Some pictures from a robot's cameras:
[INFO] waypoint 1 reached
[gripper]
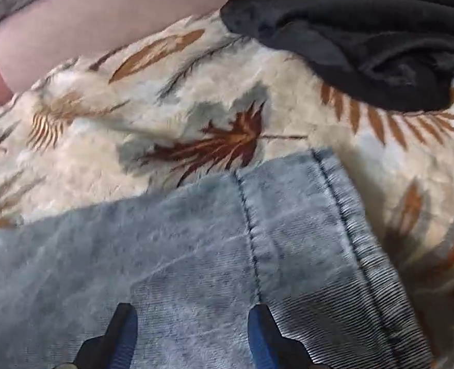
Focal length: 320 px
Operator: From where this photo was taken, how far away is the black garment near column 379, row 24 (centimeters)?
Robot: 28.1
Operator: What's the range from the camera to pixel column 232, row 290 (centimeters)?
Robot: 15.0
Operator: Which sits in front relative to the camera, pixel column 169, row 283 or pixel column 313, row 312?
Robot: pixel column 313, row 312
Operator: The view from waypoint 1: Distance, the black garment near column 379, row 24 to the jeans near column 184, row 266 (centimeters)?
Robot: 31.2
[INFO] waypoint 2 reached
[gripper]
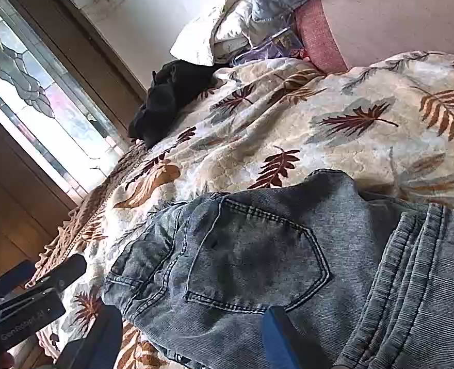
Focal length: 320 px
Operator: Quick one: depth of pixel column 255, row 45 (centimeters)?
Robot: 77.2
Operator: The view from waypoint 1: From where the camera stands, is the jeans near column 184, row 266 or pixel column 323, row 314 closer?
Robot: pixel column 323, row 314
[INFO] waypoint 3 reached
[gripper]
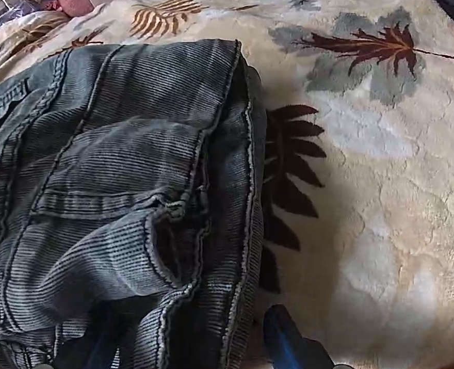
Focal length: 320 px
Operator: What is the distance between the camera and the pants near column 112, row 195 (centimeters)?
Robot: 11.8
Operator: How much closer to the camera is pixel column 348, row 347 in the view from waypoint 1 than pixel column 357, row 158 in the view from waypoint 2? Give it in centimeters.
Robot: 27.7
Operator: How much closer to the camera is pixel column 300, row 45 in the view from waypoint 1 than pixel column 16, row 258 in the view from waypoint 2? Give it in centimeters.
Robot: 64.5
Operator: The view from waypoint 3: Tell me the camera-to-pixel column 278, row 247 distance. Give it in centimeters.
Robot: 13.8
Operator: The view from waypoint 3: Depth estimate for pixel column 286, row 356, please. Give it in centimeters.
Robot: 8.5
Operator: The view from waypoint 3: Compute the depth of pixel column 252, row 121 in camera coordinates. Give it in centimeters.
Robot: 16.5
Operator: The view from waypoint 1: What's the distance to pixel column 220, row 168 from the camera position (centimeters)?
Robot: 23.6
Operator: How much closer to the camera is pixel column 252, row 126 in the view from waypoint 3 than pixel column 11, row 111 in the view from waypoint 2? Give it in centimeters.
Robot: 80.6
